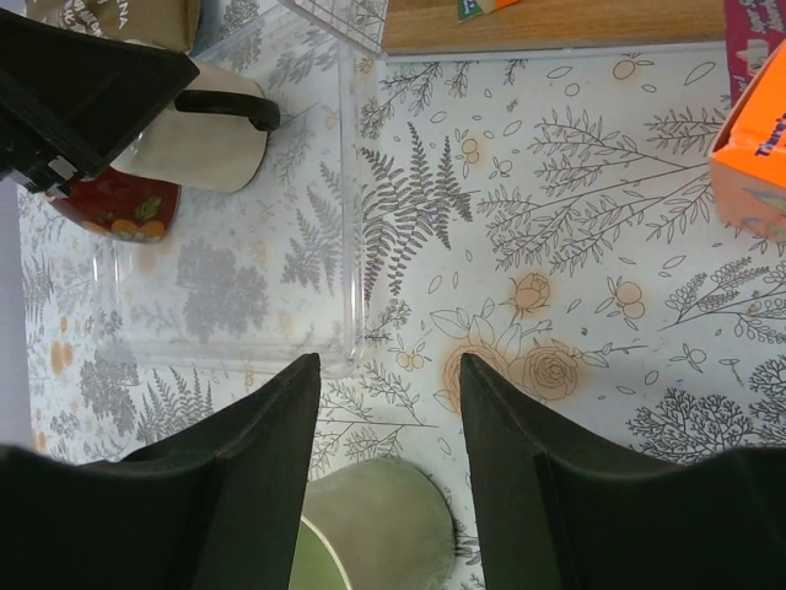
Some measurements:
**To hide the mug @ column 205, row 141, which half of the photo should you cover, the right or left?**
Left.

**Should someone push the mug rightward, as the camera sees it, to bring it within the gripper's reach?**
Yes.

